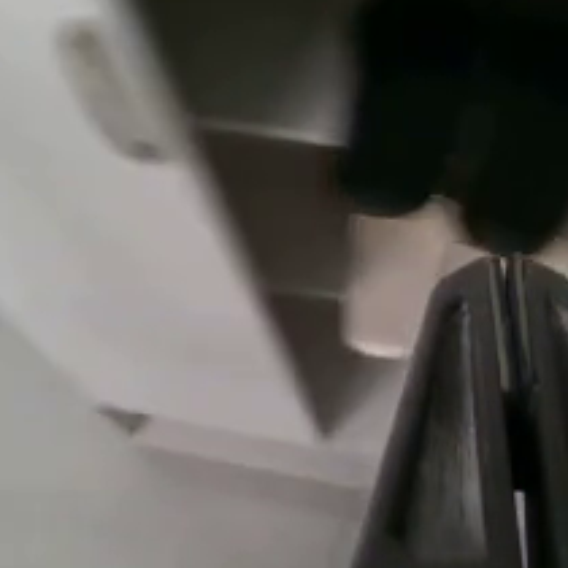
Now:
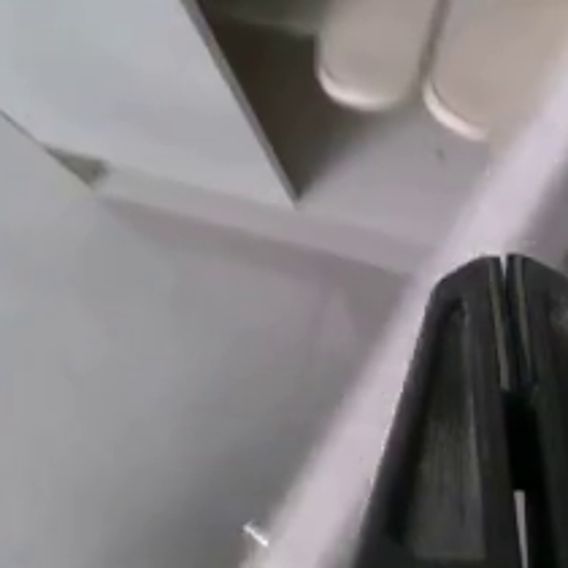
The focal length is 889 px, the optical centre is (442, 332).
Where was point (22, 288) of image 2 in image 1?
[65, 538]
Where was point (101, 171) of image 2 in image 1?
[142, 425]
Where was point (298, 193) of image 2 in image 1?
[324, 435]
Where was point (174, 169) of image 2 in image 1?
[213, 420]
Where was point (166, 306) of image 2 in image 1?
[199, 549]
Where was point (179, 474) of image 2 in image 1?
out of view
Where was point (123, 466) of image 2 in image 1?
out of view
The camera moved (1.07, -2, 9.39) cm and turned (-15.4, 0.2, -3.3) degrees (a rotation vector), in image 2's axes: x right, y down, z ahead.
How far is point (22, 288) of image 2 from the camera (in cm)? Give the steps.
Match in image 1: (65, 538)
Lens distortion: small
Corrected for the turn = (65, 538) rotated by (15.4, -0.2, 3.3) degrees = (65, 274)
Shift in x = 65 - 22 = 43 px
Pixels from centre = 65 - 442 = -377 px
Depth = (focal length * move right - pixels from centre * move ahead) / shift = (889 * 1.07 - (-377) * 9.39) / 43 = (951.23 - (-3540.03)) / 43 = 4491.26 / 43 = 104.4 cm
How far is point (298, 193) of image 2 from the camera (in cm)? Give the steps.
Match in image 1: (324, 435)
Lens distortion: small
Corrected for the turn = (324, 435) rotated by (15.4, -0.2, 3.3) degrees = (321, 187)
Shift in x = 321 - 298 = 23 px
Pixels from centre = 321 - 442 = -121 px
Depth = (focal length * move right - pixels from centre * move ahead) / shift = (889 * 1.07 - (-121) * 9.39) / 23 = (951.23 - (-1136.19)) / 23 = 2087.42 / 23 = 90.8 cm
